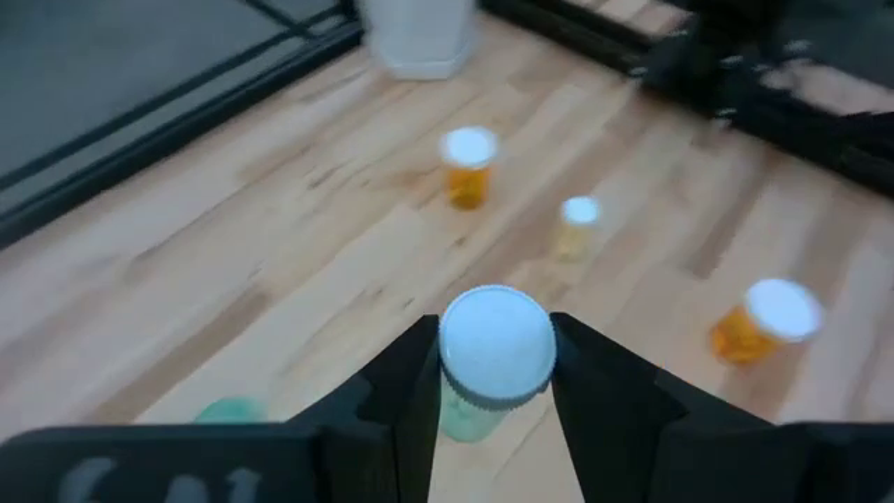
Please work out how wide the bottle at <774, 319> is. 45 millimeters.
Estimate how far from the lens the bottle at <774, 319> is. 306 millimeters.
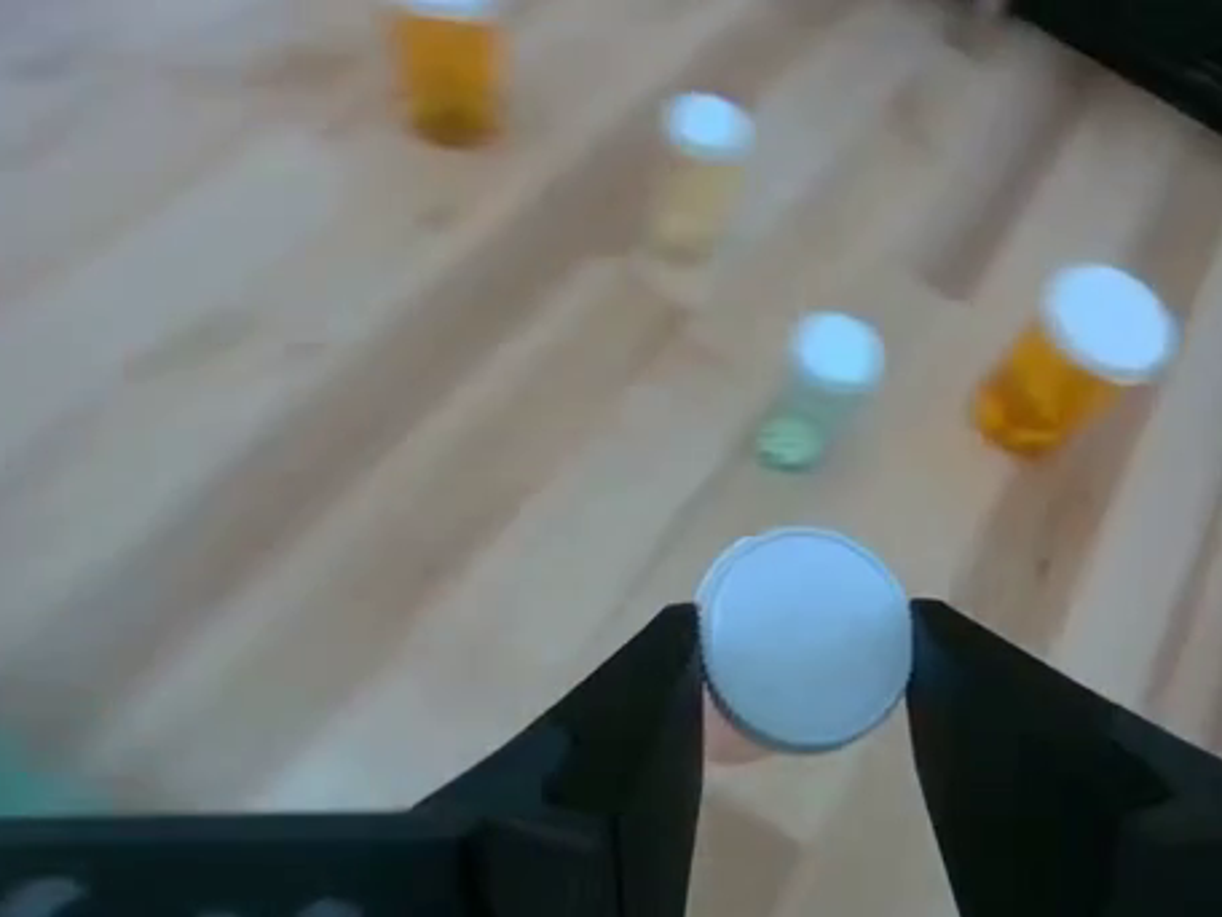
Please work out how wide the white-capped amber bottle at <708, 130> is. 29 millimeters.
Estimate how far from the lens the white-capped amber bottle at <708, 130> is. 300 millimeters.
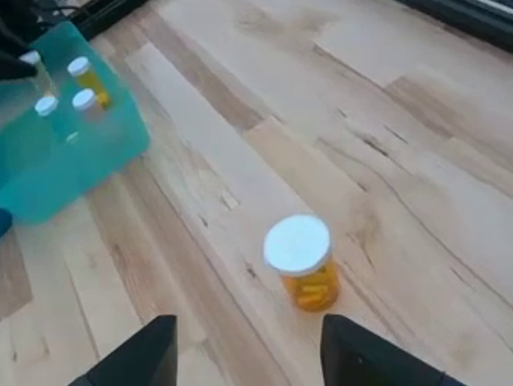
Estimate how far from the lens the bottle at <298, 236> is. 336 millimeters.
